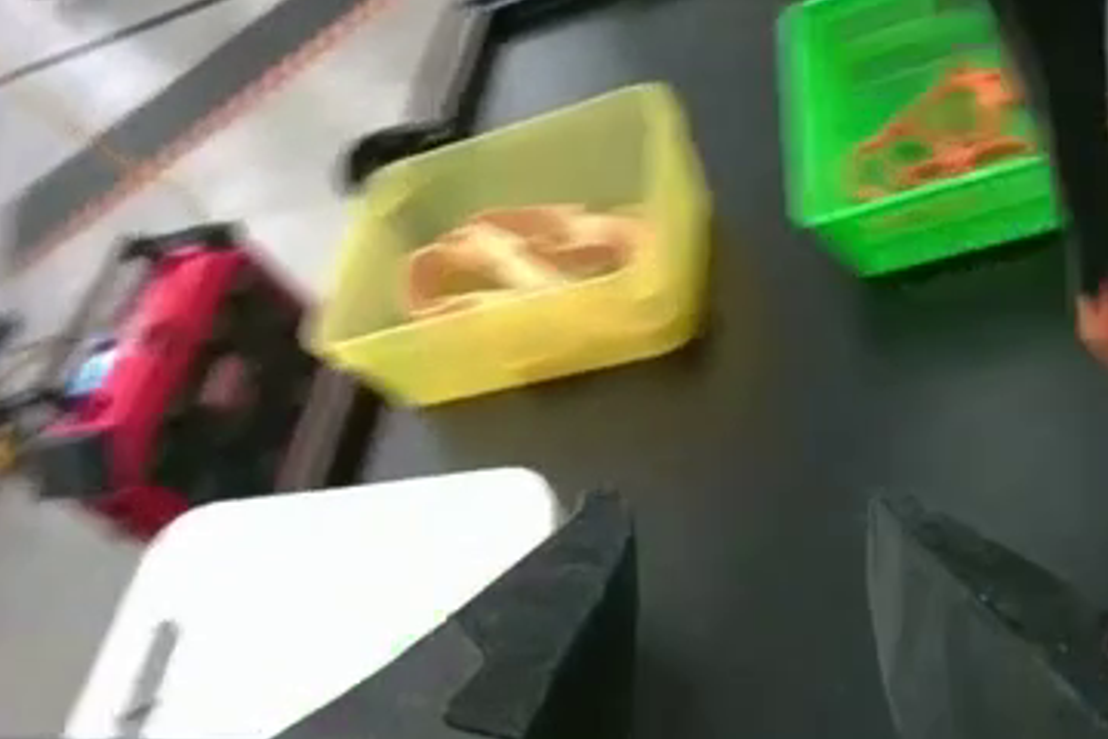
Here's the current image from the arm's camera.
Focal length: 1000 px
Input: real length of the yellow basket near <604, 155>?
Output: About 8.1 inches.
